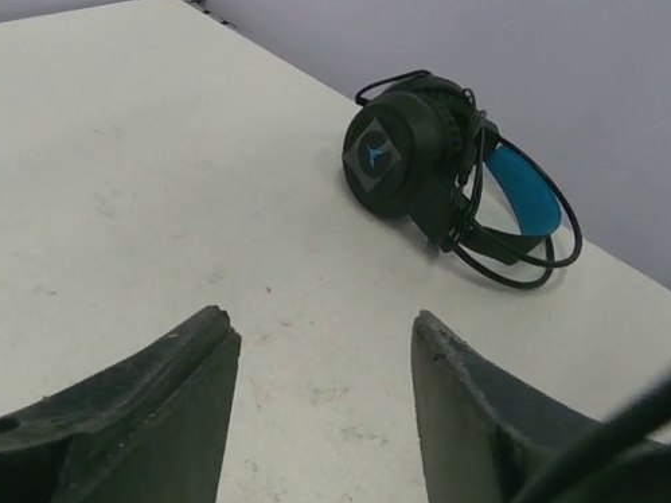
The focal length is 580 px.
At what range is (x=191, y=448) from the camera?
0.104m

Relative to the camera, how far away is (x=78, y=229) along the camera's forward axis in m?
0.376

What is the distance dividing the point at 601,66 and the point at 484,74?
0.117 meters

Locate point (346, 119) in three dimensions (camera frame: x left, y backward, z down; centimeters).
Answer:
(-1.1, -60.9, -13.8)

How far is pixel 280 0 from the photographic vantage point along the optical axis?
71.0 cm

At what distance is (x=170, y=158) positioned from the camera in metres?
0.463

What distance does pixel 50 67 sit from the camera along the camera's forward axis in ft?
1.632

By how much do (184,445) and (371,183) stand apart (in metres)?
0.384

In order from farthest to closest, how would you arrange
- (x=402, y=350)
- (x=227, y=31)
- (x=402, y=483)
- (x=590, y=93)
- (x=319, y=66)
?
(x=319, y=66)
(x=227, y=31)
(x=590, y=93)
(x=402, y=350)
(x=402, y=483)

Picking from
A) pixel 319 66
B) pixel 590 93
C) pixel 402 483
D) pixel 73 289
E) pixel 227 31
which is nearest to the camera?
pixel 402 483

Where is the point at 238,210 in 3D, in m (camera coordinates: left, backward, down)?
(0.073, -0.444, -0.031)

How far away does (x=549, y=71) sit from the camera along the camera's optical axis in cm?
59.7

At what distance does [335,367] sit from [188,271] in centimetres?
11.4

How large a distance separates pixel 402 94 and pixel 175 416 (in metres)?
0.403

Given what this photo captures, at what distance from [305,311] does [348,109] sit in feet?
1.016

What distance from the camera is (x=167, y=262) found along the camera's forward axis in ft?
1.248

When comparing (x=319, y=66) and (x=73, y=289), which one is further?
(x=319, y=66)

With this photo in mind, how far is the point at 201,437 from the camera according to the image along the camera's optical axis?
111 mm

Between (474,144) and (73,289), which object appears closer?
(73,289)

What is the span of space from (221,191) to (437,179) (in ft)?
0.546

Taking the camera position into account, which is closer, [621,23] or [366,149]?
[366,149]

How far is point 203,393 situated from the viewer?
0.368ft

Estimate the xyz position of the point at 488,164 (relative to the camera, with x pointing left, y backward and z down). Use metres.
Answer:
(-0.153, -0.579, -0.086)
